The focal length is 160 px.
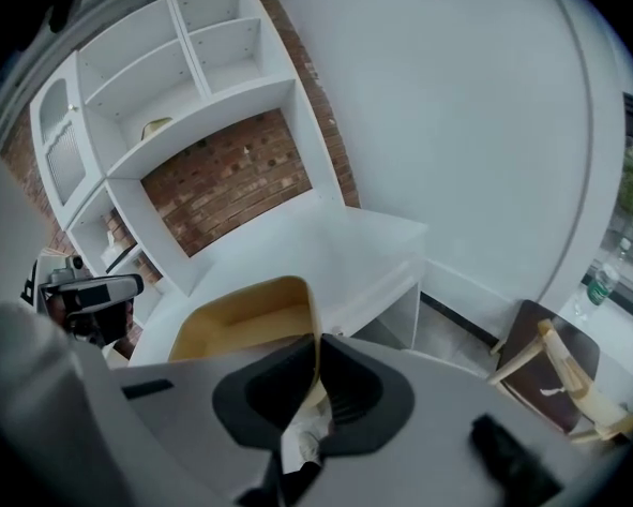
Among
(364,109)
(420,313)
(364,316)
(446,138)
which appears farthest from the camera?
(420,313)

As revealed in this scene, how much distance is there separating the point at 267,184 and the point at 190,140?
0.409 metres

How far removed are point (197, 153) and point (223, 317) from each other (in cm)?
80.9

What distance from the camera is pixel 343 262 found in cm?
35.9

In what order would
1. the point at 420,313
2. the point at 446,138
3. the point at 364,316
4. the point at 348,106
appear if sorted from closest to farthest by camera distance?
the point at 364,316 < the point at 446,138 < the point at 348,106 < the point at 420,313

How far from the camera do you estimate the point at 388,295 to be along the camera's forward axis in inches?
14.42

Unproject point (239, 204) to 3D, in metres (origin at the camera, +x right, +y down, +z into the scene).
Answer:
(-0.388, -0.249, 0.754)

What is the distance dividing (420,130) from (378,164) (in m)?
0.293

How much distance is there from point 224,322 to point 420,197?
0.807 metres

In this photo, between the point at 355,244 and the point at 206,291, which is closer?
the point at 355,244

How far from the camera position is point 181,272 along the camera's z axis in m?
0.530

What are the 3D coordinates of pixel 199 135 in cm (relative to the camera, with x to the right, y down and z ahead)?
(-46.6, -47.2, 48.0)

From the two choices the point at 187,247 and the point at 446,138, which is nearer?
the point at 446,138

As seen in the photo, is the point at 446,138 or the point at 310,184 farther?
the point at 310,184

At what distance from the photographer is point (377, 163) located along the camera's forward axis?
74.2 centimetres

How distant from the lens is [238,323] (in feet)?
0.582

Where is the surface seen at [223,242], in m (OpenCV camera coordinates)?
(-0.438, -0.051, 0.701)

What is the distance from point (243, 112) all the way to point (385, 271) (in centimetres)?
75.5

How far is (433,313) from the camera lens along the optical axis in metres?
0.826

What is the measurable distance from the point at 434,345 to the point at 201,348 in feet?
3.282

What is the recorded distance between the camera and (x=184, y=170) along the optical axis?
0.586m

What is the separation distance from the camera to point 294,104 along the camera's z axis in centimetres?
49.0

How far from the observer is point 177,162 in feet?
1.821
